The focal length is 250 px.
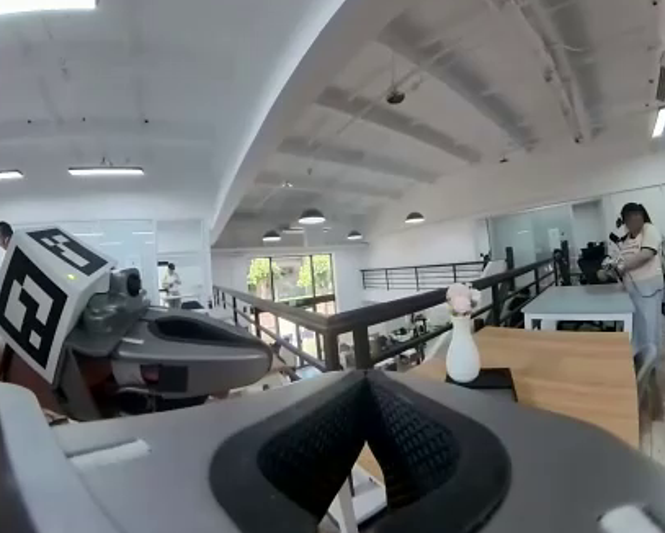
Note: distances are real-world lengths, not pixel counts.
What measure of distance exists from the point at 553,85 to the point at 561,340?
149.32 inches

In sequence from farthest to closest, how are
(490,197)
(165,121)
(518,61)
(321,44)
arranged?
(490,197), (165,121), (518,61), (321,44)

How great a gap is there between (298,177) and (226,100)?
312.5cm

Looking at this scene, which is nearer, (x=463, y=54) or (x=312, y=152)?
(x=463, y=54)

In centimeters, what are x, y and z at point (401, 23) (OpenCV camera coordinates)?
(65.3, -259.2, 186.5)

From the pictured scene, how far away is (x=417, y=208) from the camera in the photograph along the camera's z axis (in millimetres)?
7085

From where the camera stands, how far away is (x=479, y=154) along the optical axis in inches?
202.70

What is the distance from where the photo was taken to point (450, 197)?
6.285 m

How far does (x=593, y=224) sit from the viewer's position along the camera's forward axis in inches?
156.56

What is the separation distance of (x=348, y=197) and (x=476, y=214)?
12.226ft

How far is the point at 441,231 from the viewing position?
6.400 metres

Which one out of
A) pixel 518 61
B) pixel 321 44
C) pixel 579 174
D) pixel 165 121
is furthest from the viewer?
pixel 579 174

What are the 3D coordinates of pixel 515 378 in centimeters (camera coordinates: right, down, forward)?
(63.5, 41.7, 70.4)

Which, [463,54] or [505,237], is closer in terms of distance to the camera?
[463,54]

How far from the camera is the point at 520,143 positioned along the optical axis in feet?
12.923

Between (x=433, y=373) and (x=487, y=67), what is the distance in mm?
3783

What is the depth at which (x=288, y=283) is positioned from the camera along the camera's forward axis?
6865mm

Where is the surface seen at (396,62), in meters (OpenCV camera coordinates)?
(0.749, -2.606, 2.492)

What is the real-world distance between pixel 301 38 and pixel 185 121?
319.8 cm

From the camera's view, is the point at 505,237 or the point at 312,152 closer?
the point at 312,152

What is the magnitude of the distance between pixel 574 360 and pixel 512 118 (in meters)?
4.813

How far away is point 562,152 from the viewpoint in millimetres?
3842

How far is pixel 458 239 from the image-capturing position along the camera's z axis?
6218 mm
